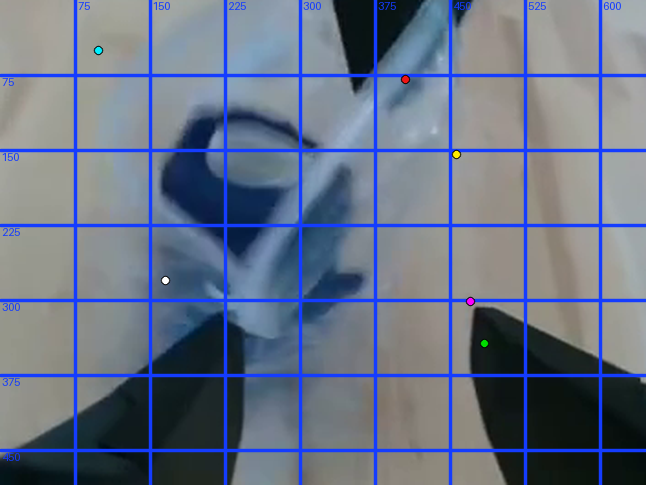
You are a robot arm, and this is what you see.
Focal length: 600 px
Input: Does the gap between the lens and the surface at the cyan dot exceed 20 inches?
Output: nope
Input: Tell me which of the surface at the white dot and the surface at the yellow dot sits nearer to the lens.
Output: Should be the surface at the white dot.
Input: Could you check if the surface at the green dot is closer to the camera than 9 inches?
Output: yep
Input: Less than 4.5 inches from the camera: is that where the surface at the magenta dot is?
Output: nope
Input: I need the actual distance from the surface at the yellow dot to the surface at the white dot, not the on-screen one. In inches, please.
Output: Around 6.9 inches, point to point.
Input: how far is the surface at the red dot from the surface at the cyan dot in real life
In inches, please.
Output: Around 8.8 inches.
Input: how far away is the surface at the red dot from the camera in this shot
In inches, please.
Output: About 4.9 inches from the camera.
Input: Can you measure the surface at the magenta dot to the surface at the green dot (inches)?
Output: approx 7.2 inches
